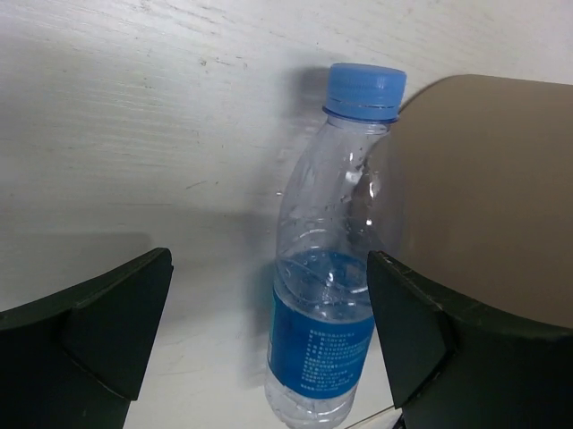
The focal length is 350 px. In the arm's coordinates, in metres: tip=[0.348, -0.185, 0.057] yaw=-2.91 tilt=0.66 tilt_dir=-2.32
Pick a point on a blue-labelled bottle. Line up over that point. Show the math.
Blue-labelled bottle: at (341, 209)
Where the gripper would land: (224, 214)
Offset right in the picture ≈ 0.042 m
Offset up in the picture ≈ 0.009 m
Picture right, in the arm's axes = (cos(yaw), sin(yaw)) = (cos(-2.91), sin(-2.91)) = (-0.973, -0.230)
Picture up, in the arm's axes = (-sin(yaw), cos(yaw)) = (0.230, -0.973)
Move = offset right × picture right + offset up × picture up = 0.042 × (-0.973, -0.230) + 0.009 × (0.230, -0.973) = (-0.039, -0.018) m
Target = tip + move = (0.348, -0.185) + (-0.039, -0.018) = (0.309, -0.203) m
Distance to move = √((-0.039)² + (-0.018)²) = 0.043 m
Lined up already (within 0.02 m)? 0.043 ≥ 0.02, so no
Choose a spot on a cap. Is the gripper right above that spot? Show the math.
Cap: at (364, 93)
Where the gripper would land: (224, 214)
Offset right in the picture ≈ 0.045 m
Offset up in the picture ≈ 0.062 m
Picture right, in the arm's axes = (cos(yaw), sin(yaw)) = (cos(-2.91), sin(-2.91)) = (-0.973, -0.230)
Picture up, in the arm's axes = (-sin(yaw), cos(yaw)) = (0.230, -0.973)
Move = offset right × picture right + offset up × picture up = 0.045 × (-0.973, -0.230) + 0.062 × (0.230, -0.973) = (-0.030, -0.071) m
Target = tip + move = (0.348, -0.185) + (-0.030, -0.071) = (0.318, -0.256) m
Distance to move = √((-0.030)² + (-0.071)²) = 0.077 m
Lined up (within 0.02 m)? 0.077 ≥ 0.02, so no
